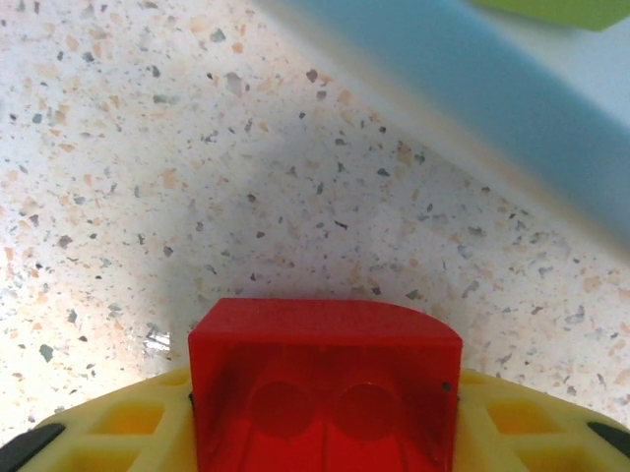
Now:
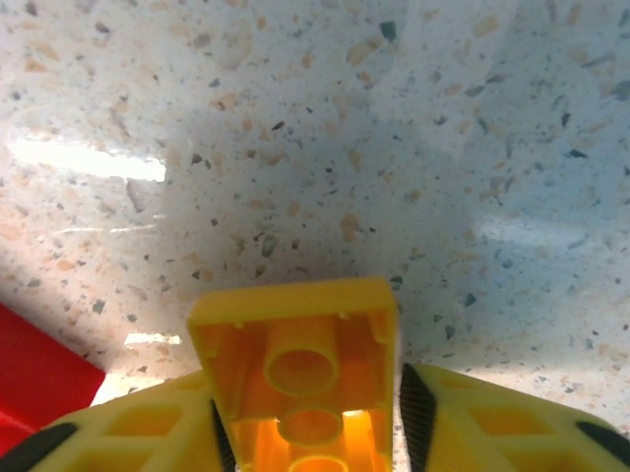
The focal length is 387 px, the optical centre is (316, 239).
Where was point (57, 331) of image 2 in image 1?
out of view
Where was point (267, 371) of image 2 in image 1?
moved
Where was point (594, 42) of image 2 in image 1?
out of view
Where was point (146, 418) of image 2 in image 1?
on the gripper
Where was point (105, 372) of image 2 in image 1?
out of view
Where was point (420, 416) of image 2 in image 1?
on the gripper
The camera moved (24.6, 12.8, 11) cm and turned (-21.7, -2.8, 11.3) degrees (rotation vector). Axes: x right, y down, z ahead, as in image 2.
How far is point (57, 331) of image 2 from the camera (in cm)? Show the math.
In image 1: out of view, so can't triangulate
Depth ~ 8.8 cm
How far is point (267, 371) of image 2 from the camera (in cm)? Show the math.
In image 1: it moved, so can't triangulate
Depth ~ 6.4 cm
